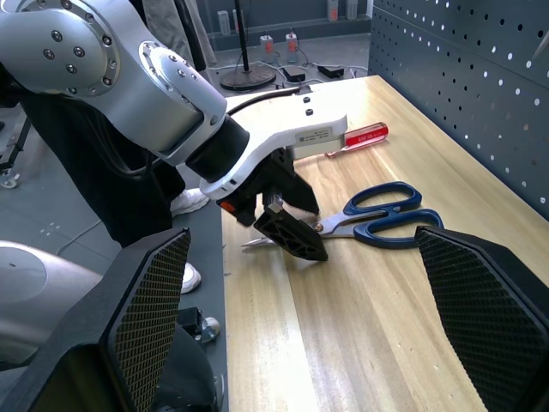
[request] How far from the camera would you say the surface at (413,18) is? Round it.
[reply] 46 centimetres
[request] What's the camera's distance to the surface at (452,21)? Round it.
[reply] 38 centimetres
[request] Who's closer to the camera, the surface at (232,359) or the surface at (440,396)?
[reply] The surface at (440,396)
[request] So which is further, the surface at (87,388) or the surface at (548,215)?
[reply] The surface at (548,215)
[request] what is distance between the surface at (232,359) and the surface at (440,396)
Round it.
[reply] 13 centimetres
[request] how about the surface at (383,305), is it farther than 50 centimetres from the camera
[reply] No
